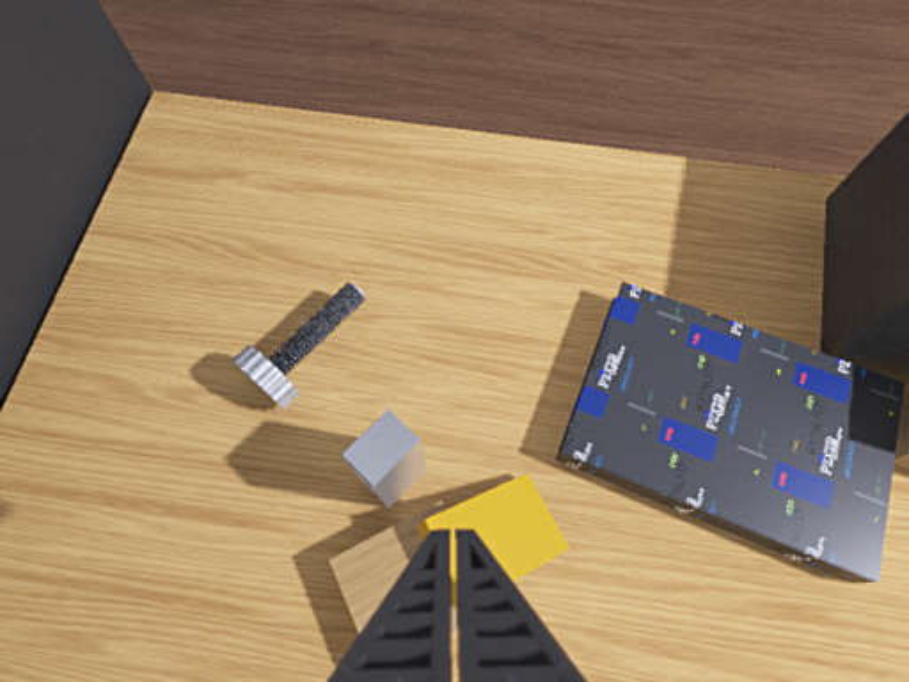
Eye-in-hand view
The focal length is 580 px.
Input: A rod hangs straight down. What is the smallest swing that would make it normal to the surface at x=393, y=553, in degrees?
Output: 0
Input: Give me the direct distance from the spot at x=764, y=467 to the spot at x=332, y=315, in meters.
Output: 0.299
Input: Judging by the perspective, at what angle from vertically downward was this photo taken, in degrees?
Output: 23
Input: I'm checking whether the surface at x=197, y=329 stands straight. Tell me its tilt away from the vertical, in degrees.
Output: 90
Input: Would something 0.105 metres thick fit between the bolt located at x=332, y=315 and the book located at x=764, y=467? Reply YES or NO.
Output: YES
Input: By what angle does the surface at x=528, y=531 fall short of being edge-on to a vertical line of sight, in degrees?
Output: 62
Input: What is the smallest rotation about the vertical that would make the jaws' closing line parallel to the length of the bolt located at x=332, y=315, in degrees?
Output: 48
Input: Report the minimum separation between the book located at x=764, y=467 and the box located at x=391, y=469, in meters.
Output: 0.087
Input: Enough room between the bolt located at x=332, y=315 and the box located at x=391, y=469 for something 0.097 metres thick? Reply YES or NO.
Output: NO
